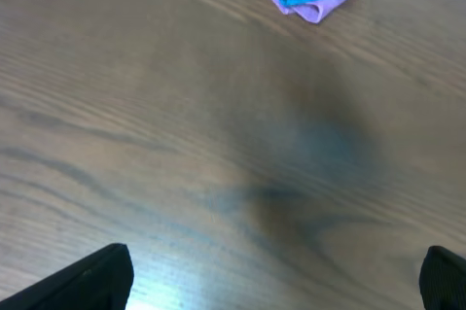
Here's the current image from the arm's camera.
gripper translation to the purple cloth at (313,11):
4.8 centimetres right, then 5.5 centimetres up, then 33.9 centimetres forward
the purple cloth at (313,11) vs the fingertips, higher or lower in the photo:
higher
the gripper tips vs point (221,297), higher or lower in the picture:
higher
